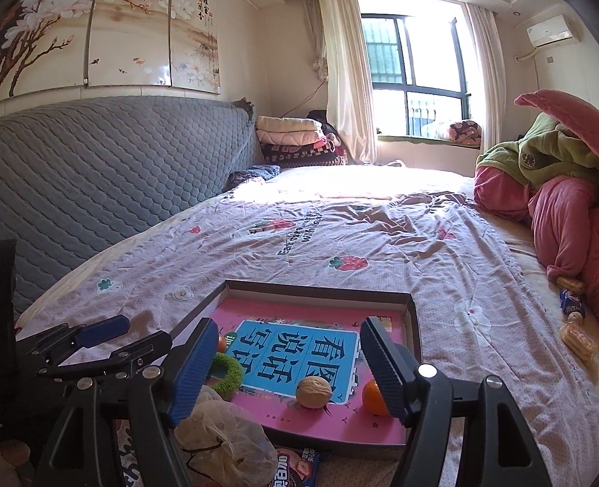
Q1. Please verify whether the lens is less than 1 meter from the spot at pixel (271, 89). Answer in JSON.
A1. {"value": false}

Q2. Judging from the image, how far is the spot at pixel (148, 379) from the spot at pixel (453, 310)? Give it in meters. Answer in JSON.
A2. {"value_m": 0.38}

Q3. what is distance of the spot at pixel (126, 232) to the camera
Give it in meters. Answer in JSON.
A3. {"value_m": 0.72}

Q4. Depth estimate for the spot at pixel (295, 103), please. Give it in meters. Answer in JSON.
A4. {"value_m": 2.47}

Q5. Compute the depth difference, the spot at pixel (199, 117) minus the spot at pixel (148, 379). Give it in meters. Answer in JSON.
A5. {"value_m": 1.11}

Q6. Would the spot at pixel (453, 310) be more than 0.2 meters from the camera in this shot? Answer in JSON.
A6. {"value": true}

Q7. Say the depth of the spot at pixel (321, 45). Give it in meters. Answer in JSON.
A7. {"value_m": 2.12}

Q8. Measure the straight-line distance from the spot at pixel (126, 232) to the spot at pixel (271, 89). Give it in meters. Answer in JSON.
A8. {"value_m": 2.46}

